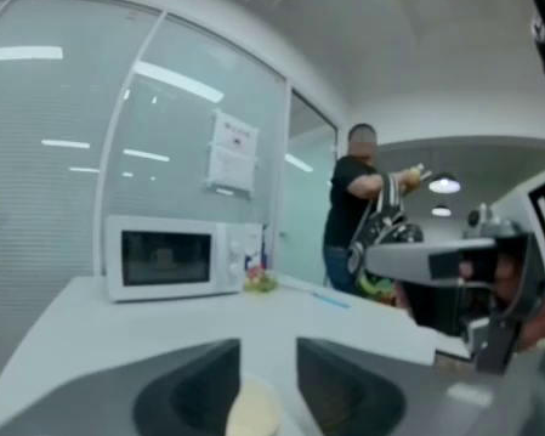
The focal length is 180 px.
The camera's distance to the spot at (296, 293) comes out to 27.1 inches.
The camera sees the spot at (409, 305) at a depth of 5.5 inches.
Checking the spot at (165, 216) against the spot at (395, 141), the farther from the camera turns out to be the spot at (395, 141).
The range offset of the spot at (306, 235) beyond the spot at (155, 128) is 52.4 inches.
